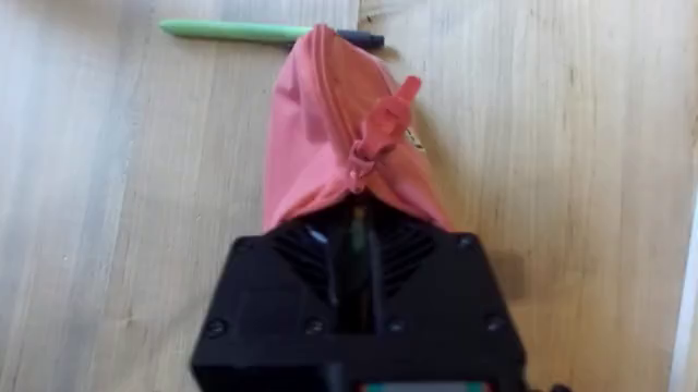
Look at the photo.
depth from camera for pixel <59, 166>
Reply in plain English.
The depth of pixel <59, 166> is 26.0 cm.
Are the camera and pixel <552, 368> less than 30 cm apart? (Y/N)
Y.
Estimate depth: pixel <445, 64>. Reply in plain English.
As far as I can tell, pixel <445, 64> is 26.7 cm from the camera.
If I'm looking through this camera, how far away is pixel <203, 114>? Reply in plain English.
Pixel <203, 114> sits 26.4 cm from the camera.
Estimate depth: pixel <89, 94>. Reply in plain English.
In camera coordinates, pixel <89, 94> has a depth of 26.5 cm.
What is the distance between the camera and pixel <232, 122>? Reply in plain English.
Relative to the camera, pixel <232, 122> sits at a depth of 26.3 cm.
